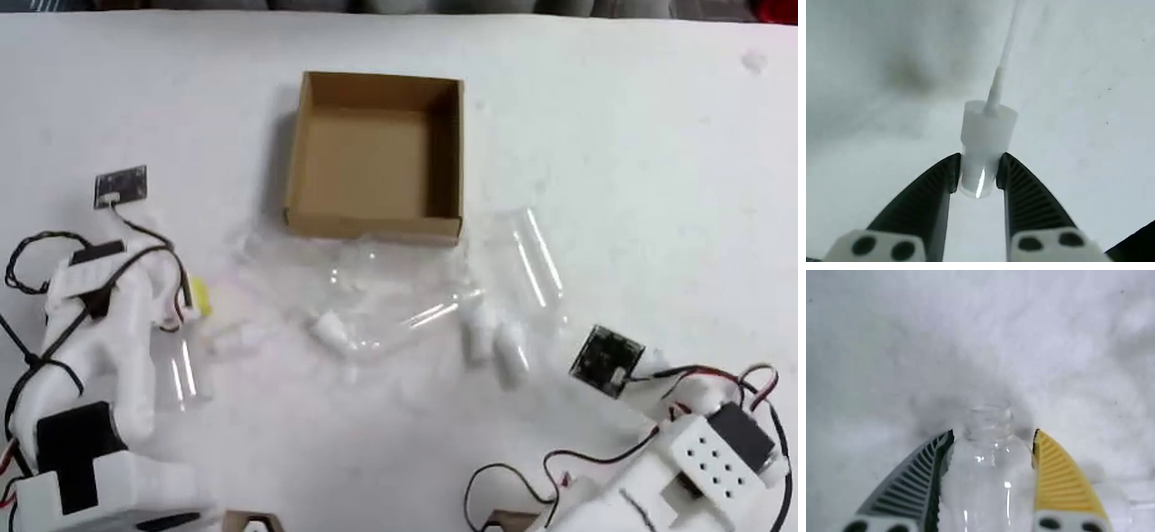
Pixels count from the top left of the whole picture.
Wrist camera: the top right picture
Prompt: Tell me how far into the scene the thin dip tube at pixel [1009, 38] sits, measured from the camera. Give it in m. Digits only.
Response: 0.146

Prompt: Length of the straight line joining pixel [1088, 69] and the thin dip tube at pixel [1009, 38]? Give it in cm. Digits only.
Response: 6.9

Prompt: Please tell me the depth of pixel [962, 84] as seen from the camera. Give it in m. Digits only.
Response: 0.151

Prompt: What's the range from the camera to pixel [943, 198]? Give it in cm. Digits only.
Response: 10.0

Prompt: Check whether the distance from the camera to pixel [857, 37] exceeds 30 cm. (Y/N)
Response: N

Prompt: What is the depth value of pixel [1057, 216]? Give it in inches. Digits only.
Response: 3.5

